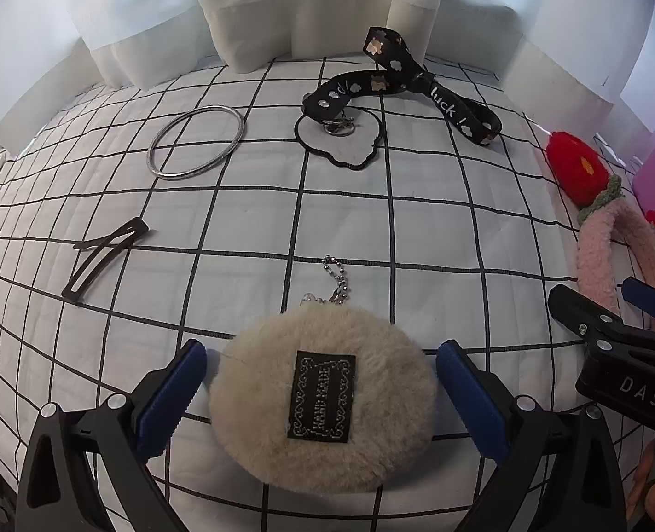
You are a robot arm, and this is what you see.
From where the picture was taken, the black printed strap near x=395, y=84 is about 16.7 centimetres away.
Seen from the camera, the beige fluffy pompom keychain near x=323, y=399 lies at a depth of 6.6 centimetres.
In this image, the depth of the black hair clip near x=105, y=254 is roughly 12.4 centimetres.
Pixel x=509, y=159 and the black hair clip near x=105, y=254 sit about 26.0 centimetres from each other.
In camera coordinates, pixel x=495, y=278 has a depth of 12.1 centimetres.
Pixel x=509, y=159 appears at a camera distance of 15.5 centimetres.
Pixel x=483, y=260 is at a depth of 12.5 centimetres.
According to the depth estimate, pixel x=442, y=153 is 15.2 centimetres from the camera.
